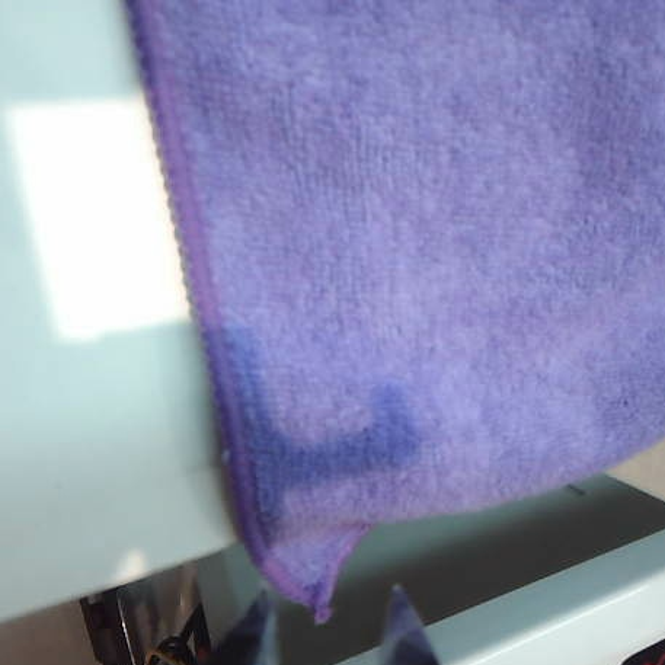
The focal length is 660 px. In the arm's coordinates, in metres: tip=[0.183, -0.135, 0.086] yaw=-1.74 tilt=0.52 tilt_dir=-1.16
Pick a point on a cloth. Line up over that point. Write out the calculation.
Cloth: pixel (498, 239)
Spot straight below the gripper: (241, 464)
Offset right in the image ≈ 0.066 m
Offset up in the image ≈ 0.049 m
Image right, in the arm's axes = (cos(yaw), sin(yaw)) = (cos(-1.74), sin(-1.74)) = (-0.168, -0.986)
Image up, in the arm's axes = (-sin(yaw), cos(yaw)) = (0.986, -0.168)
Move = offset right * image right + offset up * image up = 0.066 * (-0.168, -0.986) + 0.049 * (0.986, -0.168) = (0.037, -0.073) m
New position = tip + move = (0.183, -0.135) + (0.037, -0.073) = (0.220, -0.208) m
Length of the move = sqrt(0.037^2 + (-0.073)^2) = 0.082 m
Lined up to begin with (within 0.02 m)? 0.082 >= 0.02, so no
